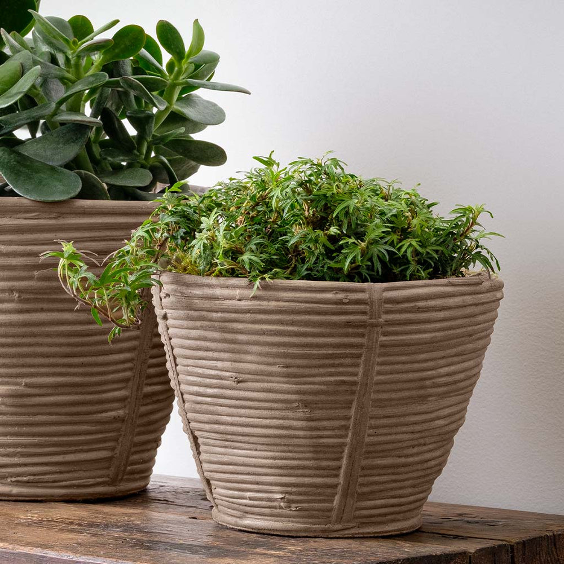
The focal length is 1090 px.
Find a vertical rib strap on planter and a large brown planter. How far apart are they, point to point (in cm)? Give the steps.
Vertical rib strap on planter: at (360, 410), depth ≈ 83.8 cm
Large brown planter: at (322, 393), depth ≈ 83.2 cm
Difference in the image plane ≈ 3.2 cm
Depth difference = 83.8 - 83.2 = 0.6 cm
Distance = √(difference in the image plane² + depth difference²) = √(3.2² + 0.6²) = 3.3 cm
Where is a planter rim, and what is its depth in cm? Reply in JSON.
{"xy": [328, 284], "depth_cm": 81.7}
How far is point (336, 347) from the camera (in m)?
0.82
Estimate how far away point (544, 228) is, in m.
1.03
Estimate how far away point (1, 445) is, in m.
1.00
